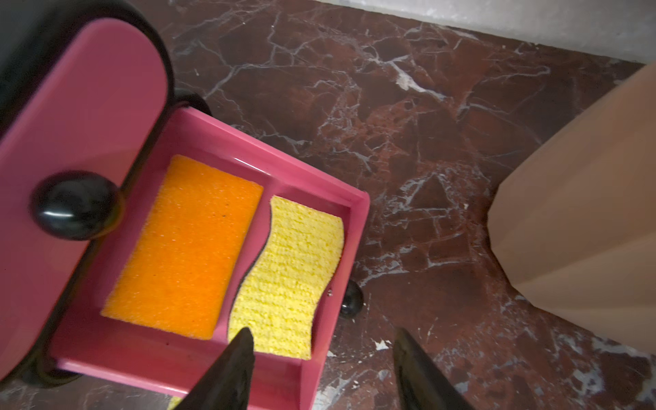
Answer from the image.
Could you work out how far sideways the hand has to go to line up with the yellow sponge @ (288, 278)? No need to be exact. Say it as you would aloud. Left three centimetres
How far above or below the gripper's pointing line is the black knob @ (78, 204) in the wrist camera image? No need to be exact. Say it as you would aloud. Up four centimetres
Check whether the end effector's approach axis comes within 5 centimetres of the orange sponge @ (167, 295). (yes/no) No
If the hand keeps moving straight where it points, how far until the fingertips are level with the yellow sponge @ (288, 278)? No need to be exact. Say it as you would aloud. Eight centimetres
